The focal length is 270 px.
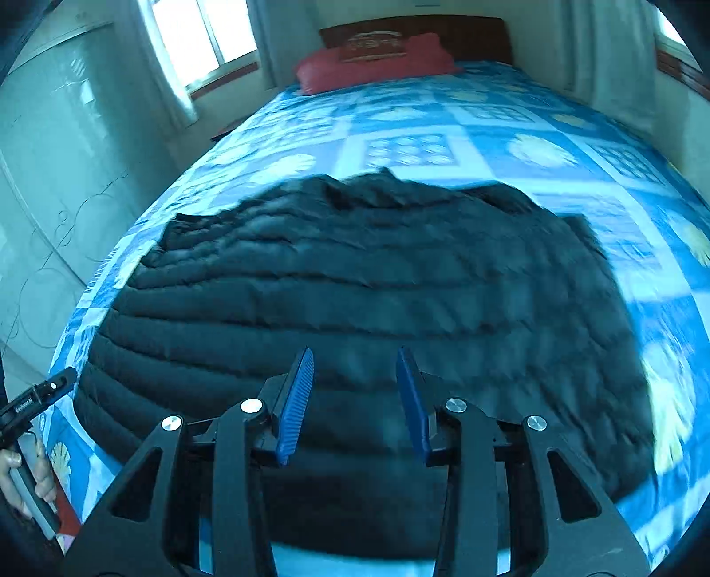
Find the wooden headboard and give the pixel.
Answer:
[443, 31]

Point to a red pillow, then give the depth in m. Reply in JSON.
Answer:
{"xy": [377, 61], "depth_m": 1.009}

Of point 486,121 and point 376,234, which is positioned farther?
point 486,121

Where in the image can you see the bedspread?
[577, 147]

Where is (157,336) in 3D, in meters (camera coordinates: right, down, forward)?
(-0.174, 0.044, 0.192)

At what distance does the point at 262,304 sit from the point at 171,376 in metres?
0.09

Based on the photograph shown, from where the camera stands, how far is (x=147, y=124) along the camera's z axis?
1.55 meters

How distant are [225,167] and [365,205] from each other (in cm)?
55.2

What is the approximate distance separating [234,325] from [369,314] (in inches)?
3.87

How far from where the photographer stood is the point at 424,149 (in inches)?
16.89

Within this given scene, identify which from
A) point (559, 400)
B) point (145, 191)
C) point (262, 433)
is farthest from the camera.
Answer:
point (145, 191)

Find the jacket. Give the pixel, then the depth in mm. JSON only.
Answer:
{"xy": [355, 284], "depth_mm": 196}

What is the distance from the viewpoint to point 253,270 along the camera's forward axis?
20.8cm

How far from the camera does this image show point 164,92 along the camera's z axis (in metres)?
1.30

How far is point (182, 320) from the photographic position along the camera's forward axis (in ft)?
0.65

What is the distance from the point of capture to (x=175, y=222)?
307mm

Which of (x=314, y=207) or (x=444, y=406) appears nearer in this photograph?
(x=444, y=406)

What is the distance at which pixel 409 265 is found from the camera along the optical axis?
204mm

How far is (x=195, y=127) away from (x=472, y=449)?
8.248 feet

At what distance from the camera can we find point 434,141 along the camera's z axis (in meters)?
0.44

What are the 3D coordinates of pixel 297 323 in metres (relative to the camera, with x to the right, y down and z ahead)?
(-0.039, 0.025, 0.180)
